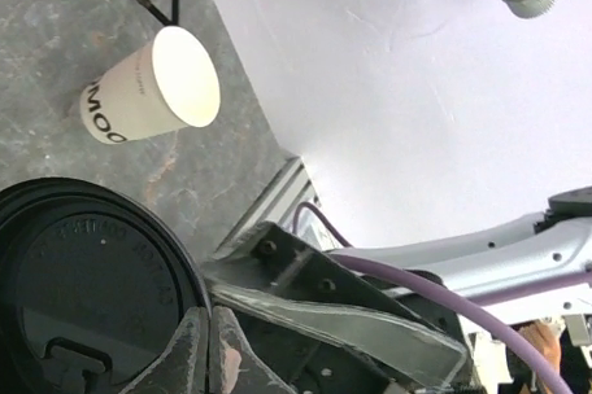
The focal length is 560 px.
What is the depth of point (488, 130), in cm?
73.5
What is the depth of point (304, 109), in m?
0.823
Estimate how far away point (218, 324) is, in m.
0.122
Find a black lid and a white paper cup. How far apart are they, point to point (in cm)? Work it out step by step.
Black lid: pixel (70, 281), depth ≈ 17.4 cm
White paper cup: pixel (155, 96), depth ≈ 46.3 cm
Offset in the image plane ≈ 13.4 cm
Depth offset = 46.3 - 17.4 = 28.9 cm
Straight-line distance = sqrt(offset in the image plane^2 + depth offset^2) = sqrt(13.4^2 + 28.9^2) = 31.9 cm
